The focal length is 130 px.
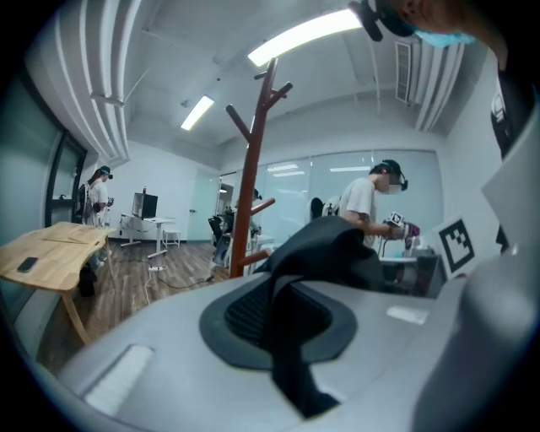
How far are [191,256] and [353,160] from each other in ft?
13.65

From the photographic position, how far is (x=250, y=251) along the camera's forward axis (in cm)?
204.2

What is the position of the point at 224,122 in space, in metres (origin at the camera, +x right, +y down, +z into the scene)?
(-1.294, -2.511, 3.009)

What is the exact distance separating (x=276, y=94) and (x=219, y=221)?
2887 mm

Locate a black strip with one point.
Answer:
(291, 337)

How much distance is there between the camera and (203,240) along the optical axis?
160.83 inches

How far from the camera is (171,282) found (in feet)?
5.23

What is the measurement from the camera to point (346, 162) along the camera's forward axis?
2.08 meters

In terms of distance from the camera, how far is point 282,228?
2.68m

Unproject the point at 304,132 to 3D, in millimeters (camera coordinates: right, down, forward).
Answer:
(758, -1846, 2618)

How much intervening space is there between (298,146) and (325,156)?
70.2 cm

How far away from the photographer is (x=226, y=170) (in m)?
4.21

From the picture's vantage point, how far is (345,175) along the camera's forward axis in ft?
6.81

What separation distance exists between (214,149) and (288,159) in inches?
117.78

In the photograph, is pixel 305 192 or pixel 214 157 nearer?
pixel 305 192

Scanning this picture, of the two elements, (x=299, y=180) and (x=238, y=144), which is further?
(x=238, y=144)

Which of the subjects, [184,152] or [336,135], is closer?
[336,135]

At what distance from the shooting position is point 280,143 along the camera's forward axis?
295.9cm
